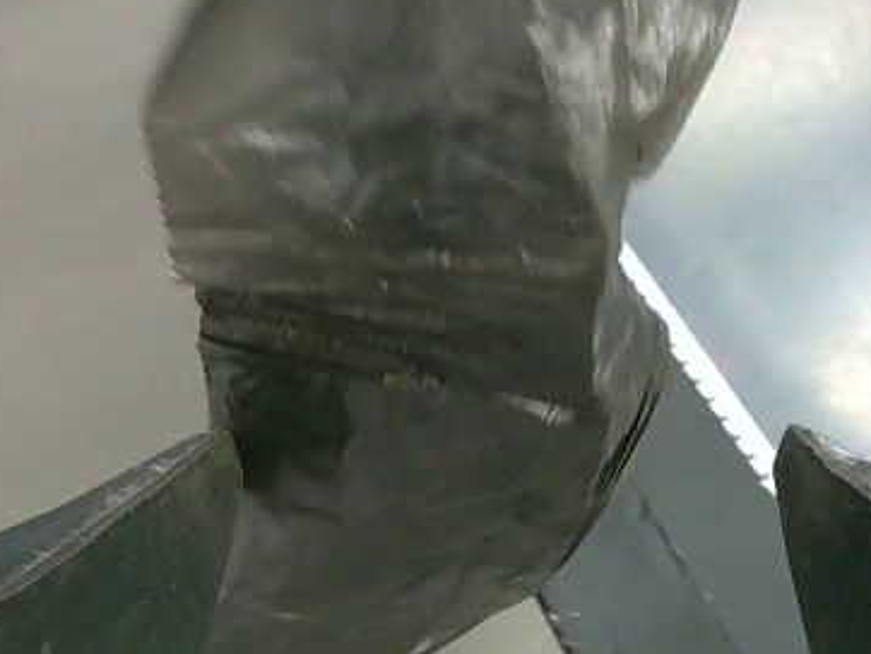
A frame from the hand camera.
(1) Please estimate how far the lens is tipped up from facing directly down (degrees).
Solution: 33
